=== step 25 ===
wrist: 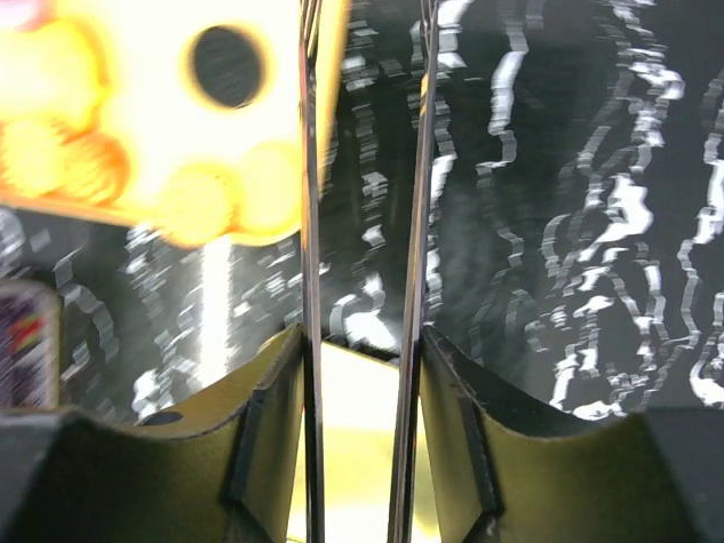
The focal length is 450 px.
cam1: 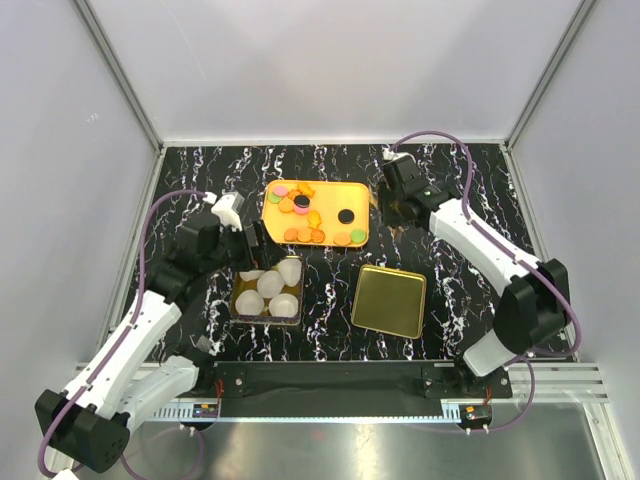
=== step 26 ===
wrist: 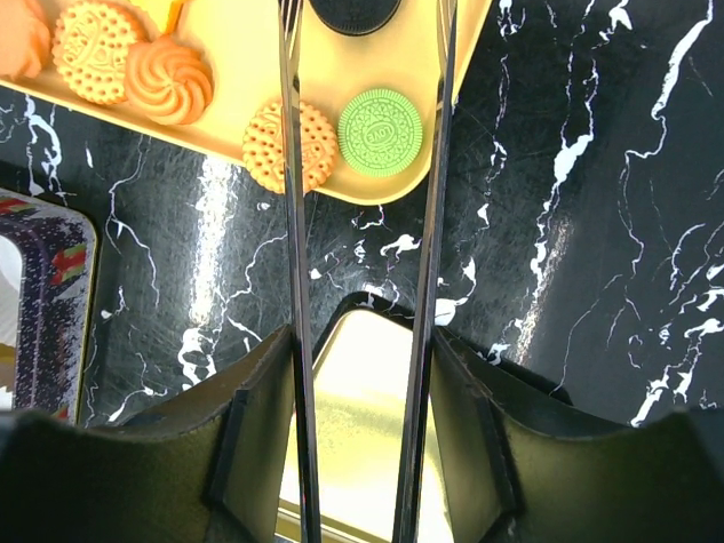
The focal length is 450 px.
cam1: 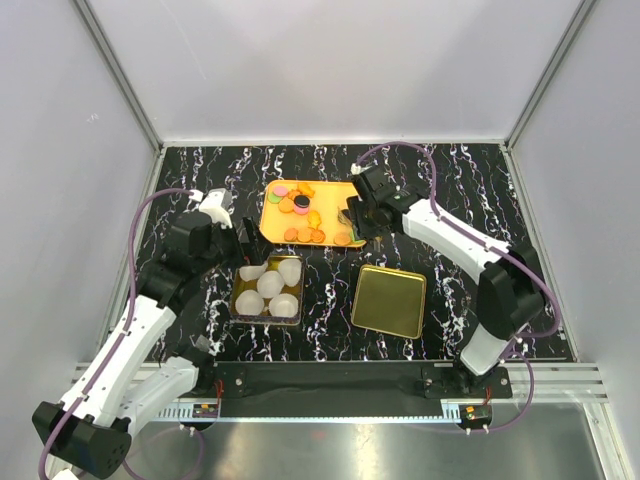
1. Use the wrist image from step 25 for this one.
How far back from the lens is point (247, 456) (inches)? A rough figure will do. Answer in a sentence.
It's roughly 3 in from the lens.
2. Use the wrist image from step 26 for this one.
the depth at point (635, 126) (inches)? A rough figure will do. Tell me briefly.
Maybe 9 in.
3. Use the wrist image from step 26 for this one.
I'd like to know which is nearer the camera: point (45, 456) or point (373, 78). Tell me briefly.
Should be point (45, 456).
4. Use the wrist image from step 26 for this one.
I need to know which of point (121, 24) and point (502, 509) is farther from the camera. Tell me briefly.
Probably point (121, 24).
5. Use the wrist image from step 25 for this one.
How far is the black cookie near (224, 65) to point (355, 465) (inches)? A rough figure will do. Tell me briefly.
Around 11 in.
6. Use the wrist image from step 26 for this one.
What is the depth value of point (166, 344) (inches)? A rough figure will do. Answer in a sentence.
It's 11 in away.
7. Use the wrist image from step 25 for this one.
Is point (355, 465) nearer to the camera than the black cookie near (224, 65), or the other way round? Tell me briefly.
The black cookie near (224, 65), by the look of it.
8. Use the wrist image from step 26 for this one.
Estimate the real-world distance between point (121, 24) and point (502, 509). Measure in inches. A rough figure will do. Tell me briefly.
Approximately 10 in.
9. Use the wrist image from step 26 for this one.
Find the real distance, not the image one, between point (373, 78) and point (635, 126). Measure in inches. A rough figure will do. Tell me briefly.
Best guess: 6 in.
